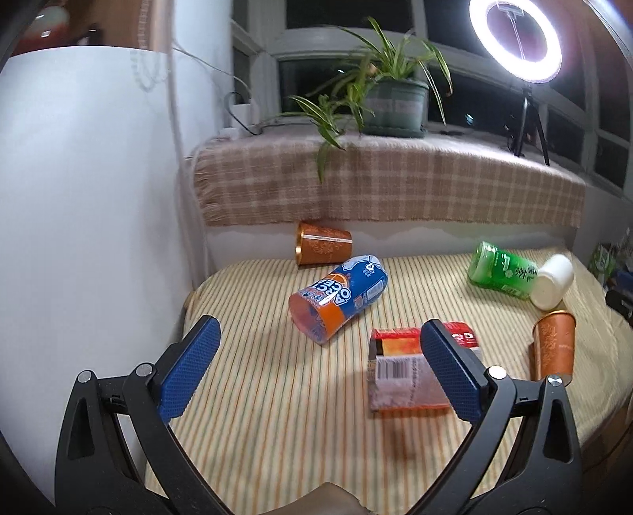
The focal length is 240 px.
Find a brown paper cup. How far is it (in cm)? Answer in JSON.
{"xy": [319, 245], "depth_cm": 37.2}
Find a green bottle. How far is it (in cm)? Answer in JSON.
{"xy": [495, 269], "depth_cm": 29.9}
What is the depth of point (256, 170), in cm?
35.3
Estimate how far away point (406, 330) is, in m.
0.195
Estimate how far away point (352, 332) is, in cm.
28.6
